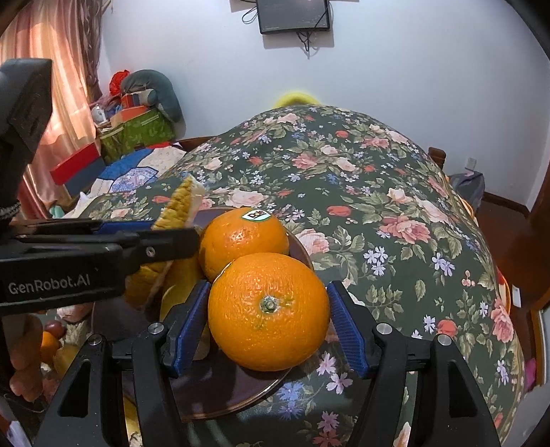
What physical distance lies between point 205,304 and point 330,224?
0.500 feet

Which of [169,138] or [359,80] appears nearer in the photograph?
[359,80]

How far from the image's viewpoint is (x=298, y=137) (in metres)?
0.434

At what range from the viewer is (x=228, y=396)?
97 mm

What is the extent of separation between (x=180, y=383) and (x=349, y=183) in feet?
0.996

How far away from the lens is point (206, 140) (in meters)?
0.868

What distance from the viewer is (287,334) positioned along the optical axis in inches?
3.31

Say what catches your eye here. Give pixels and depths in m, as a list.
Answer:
- dark floral cloth (362, 209): 0.246 m
- orange (268, 312): 0.086 m
- wedge (181, 205): 0.138 m

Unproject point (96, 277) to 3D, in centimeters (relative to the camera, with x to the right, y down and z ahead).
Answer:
(-5.9, 1.8, 5.4)

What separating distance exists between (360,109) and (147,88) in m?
1.454

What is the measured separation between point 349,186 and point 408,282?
173mm

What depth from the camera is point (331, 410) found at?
0.092 m

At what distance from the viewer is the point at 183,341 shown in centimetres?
6.8

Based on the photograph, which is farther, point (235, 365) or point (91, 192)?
point (91, 192)

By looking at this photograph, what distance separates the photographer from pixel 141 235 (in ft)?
0.311

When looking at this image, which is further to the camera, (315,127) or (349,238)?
(315,127)

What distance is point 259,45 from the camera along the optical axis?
3.316 feet

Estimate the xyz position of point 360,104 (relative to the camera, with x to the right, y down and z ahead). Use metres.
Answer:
(0.514, -0.714, 1.119)
